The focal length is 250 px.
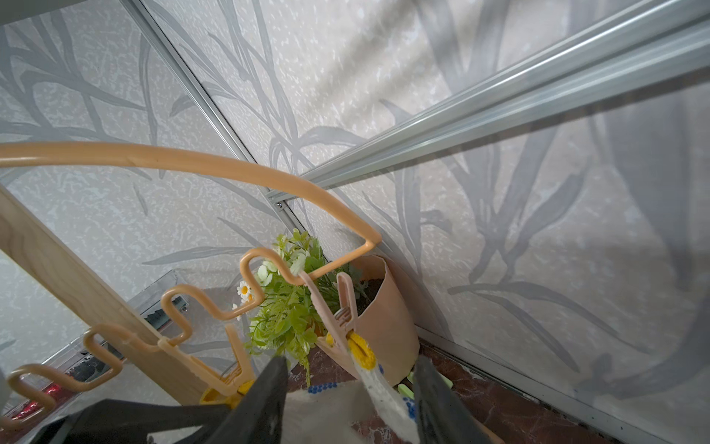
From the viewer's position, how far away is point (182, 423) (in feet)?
0.498

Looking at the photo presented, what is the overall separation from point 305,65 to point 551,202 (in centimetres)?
31.0

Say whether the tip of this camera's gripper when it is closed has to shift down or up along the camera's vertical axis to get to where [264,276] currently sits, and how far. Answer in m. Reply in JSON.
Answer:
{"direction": "down", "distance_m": 0.028}

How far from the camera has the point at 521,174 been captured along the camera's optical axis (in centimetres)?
21.9

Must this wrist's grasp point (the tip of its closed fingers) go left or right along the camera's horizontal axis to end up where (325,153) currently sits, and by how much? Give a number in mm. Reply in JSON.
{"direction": "left", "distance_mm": 37}

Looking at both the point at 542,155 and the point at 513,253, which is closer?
the point at 542,155

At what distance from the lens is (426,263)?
0.409m

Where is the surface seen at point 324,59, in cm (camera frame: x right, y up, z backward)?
(-2.6, 18.1, -29.7)

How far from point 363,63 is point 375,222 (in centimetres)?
24.1

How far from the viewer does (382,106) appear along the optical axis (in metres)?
0.280

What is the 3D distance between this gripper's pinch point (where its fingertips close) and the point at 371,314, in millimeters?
328

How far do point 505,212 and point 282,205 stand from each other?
57.7cm

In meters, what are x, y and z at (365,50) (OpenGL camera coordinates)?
(0.019, 0.163, -0.252)

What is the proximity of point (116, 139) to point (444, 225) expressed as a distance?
714mm

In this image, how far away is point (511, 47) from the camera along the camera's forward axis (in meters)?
0.172

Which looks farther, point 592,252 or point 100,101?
point 100,101

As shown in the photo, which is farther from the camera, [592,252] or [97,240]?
[97,240]

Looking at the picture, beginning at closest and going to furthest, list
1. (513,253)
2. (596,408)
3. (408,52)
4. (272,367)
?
(272,367), (408,52), (513,253), (596,408)

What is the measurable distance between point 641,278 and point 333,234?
0.496 m

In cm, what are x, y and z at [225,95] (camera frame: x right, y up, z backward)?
(-27.3, 26.8, -56.1)

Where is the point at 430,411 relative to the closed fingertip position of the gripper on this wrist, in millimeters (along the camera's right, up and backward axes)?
(25, -3, 18)

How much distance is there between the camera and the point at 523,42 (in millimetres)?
166

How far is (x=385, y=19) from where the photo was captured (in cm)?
21.9

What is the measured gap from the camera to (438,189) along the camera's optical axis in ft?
0.976

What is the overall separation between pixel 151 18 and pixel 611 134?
84.5 centimetres

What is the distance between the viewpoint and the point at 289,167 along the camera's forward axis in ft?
1.839

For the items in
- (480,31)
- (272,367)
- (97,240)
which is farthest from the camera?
(97,240)
